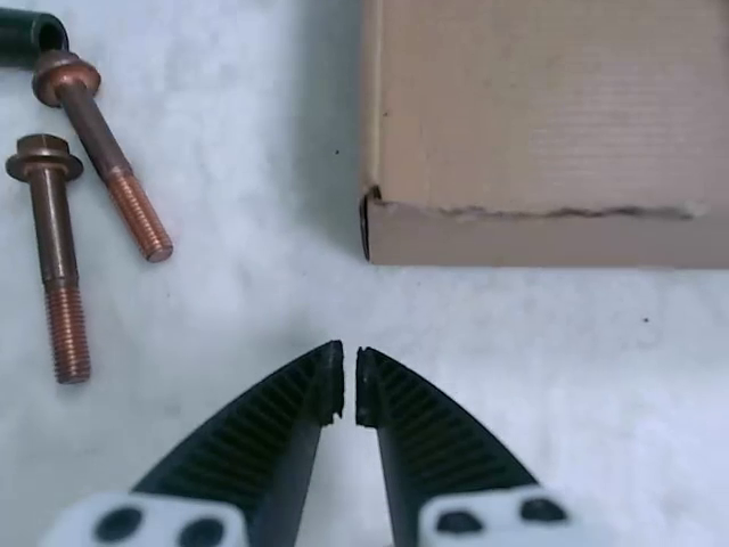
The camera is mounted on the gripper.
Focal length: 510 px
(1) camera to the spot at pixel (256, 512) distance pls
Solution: 7.9 cm.
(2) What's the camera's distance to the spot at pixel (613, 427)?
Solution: 15.1 cm.
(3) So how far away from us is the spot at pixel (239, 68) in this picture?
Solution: 17.5 cm.
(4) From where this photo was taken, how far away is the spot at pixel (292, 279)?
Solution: 16.0 cm.
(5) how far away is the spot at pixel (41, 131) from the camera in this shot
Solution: 16.7 cm.
